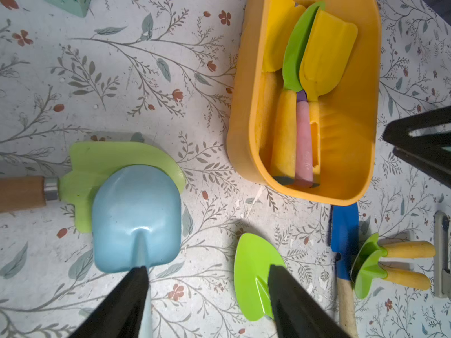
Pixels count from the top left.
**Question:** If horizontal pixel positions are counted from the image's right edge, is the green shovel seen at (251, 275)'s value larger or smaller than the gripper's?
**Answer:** smaller

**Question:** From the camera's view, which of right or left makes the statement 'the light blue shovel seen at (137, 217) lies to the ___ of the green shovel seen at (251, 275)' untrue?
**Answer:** right

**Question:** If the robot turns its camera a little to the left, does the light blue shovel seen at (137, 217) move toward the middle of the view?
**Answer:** yes

